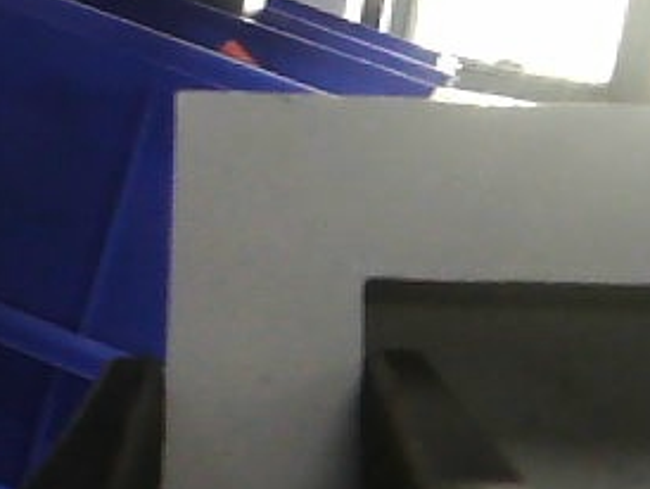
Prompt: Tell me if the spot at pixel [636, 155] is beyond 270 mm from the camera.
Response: no

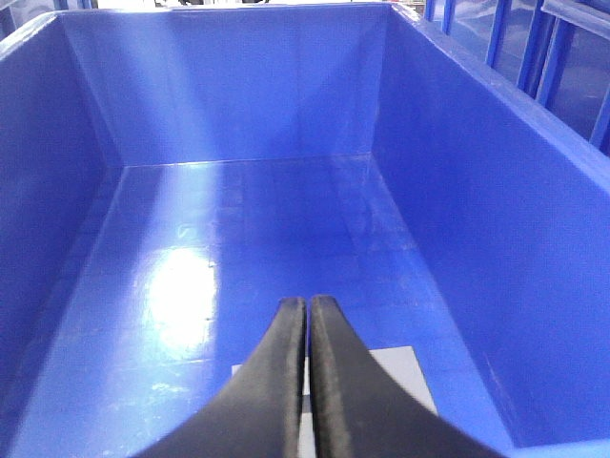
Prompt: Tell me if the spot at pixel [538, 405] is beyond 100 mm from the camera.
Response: yes

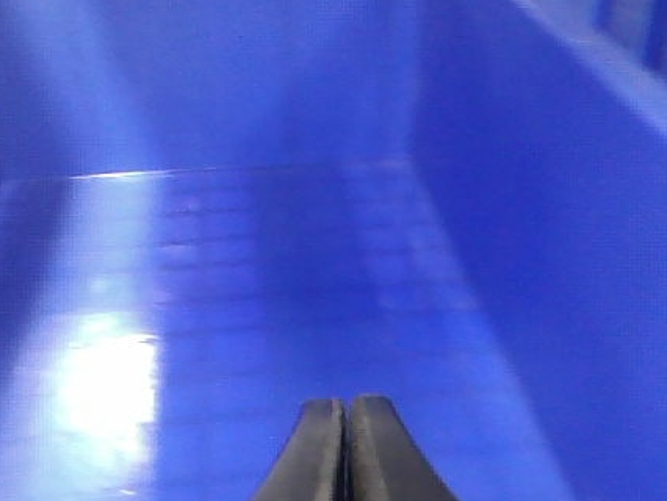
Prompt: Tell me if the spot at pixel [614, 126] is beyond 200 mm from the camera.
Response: yes

